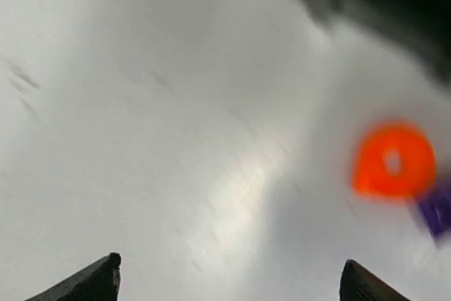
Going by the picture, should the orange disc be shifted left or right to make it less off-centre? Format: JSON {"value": "left"}
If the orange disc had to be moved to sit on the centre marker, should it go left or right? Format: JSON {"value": "left"}
